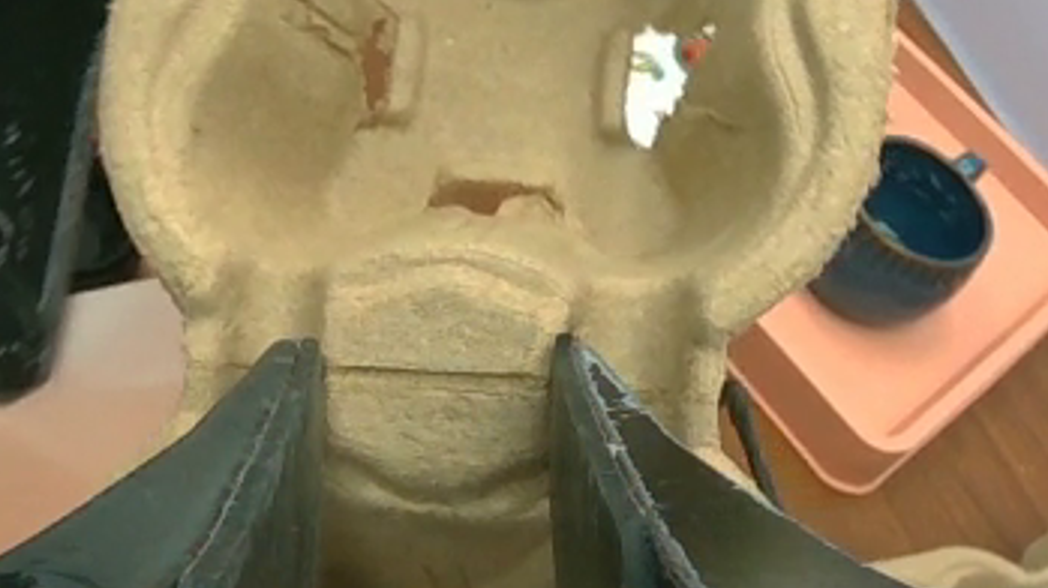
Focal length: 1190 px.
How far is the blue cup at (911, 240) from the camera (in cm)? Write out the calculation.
Physical size ≈ 9.3 cm
Edge pixels: (868, 326), (953, 161)
Size in pixels = √((953 − 868)² + (326 − 161)²) = 186 px
Distance = focal length × physical size ÷ size in pixels = 1190 × 9.3 ÷ 186 = 59.5 cm
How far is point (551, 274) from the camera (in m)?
0.152
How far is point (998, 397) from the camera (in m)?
0.607
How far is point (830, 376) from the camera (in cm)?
57.1
